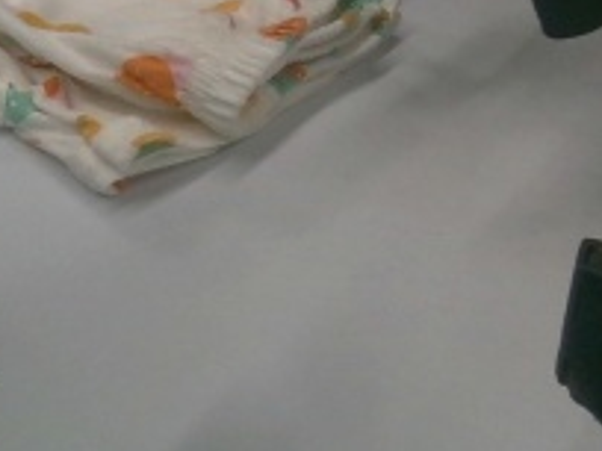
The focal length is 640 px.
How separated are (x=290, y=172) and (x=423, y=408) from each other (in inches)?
3.49

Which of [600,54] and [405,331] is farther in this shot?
[600,54]

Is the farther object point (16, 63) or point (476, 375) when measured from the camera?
point (16, 63)

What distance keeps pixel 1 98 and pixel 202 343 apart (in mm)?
116

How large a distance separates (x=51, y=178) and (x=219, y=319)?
0.08 metres

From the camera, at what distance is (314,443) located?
0.15 metres

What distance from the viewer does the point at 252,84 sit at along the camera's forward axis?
0.665ft

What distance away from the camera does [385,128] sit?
23.7cm

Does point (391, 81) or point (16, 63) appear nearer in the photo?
point (16, 63)

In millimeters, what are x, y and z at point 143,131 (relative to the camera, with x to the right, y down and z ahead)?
(-49, -29, 191)

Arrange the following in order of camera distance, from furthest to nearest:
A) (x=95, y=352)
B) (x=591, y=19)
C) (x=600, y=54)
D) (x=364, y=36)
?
(x=600, y=54), (x=364, y=36), (x=591, y=19), (x=95, y=352)

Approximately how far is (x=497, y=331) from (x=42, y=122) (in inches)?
6.02

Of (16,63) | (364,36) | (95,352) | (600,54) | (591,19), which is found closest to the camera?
(95,352)

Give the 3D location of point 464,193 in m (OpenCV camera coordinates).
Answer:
(0.052, -0.010, 0.217)

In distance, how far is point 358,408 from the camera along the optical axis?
15.8 centimetres

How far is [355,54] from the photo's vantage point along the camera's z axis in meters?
0.25

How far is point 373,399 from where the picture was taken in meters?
0.16

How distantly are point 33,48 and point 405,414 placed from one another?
16.6 cm

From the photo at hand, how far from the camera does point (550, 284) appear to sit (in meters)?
0.19

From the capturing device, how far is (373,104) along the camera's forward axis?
0.25 metres

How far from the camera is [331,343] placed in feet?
0.56

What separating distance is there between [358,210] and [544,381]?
0.07 m

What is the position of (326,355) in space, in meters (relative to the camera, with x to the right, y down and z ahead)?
(0.006, 0.033, 0.168)
